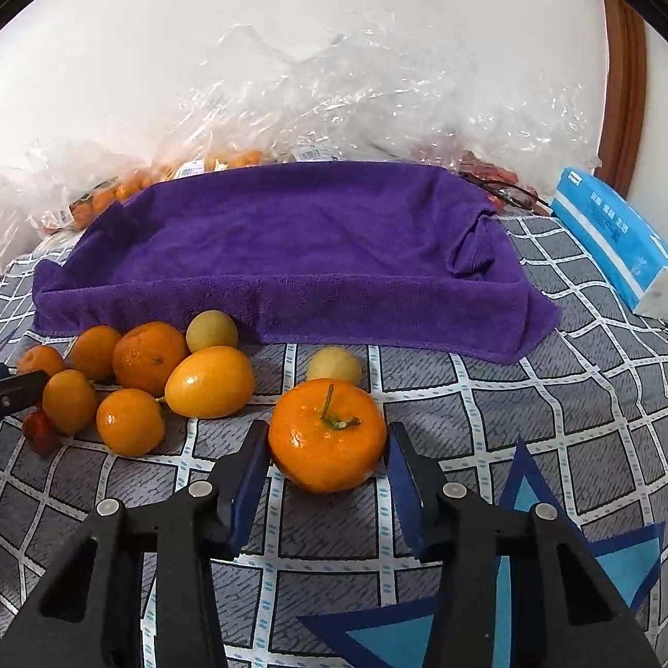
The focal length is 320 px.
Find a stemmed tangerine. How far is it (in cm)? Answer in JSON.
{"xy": [326, 437], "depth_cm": 9.8}
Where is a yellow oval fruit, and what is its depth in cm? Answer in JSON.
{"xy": [211, 382], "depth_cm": 12.6}
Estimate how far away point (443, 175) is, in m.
0.258
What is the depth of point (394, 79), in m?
0.221
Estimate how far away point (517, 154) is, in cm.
29.6
